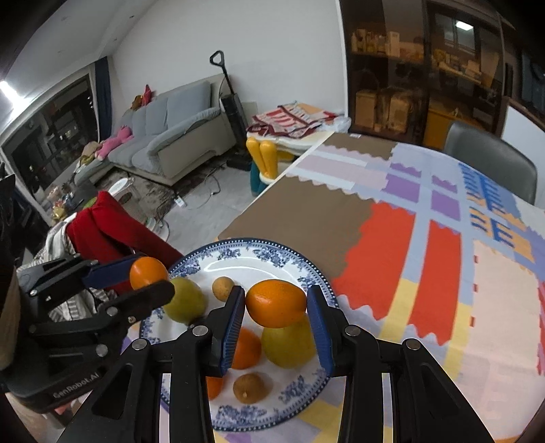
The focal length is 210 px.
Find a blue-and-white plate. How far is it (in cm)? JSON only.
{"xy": [248, 260], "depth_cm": 24.6}
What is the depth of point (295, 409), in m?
0.127
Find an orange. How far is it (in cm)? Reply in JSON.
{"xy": [275, 303], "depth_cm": 11.4}
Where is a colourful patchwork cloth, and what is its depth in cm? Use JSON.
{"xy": [294, 120], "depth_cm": 116.8}
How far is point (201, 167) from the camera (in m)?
2.005
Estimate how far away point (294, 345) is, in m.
0.142
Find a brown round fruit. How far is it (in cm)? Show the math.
Pixel: (222, 286)
Edge pixels: (216, 298), (227, 276)
Apparent size = √((227 − 216)² + (298 − 276)²) = 25 px
Real size ≈ 2.6 cm
Depth = focal length × real size ÷ apparent size = 210 × 2.6 ÷ 25 = 21.8 cm
